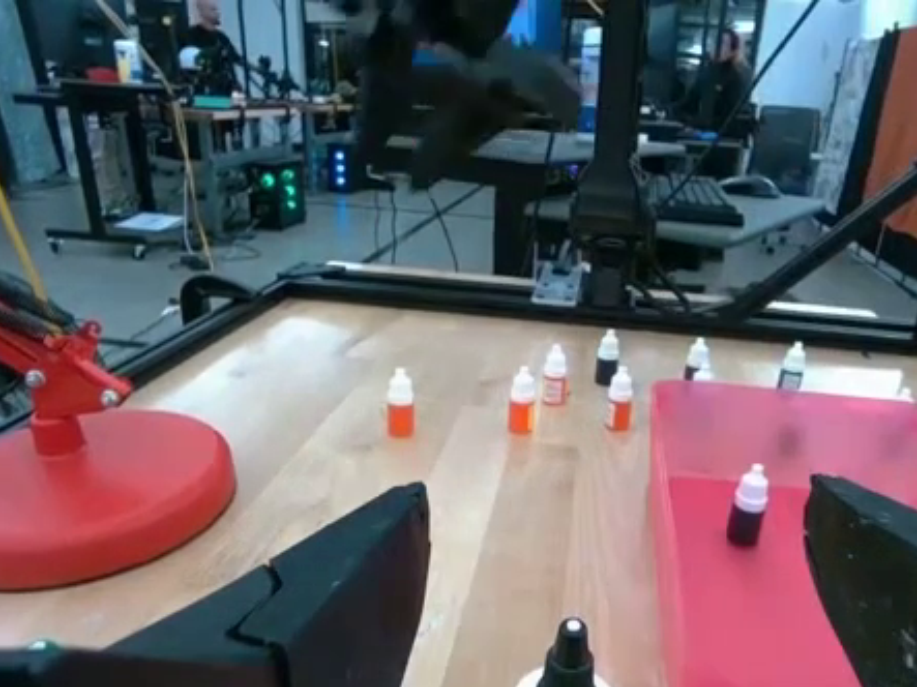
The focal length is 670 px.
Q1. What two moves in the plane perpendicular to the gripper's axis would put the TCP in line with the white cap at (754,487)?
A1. 10.7 cm right, 13.5 cm down

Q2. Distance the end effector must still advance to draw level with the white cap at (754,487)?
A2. about 24.7 cm

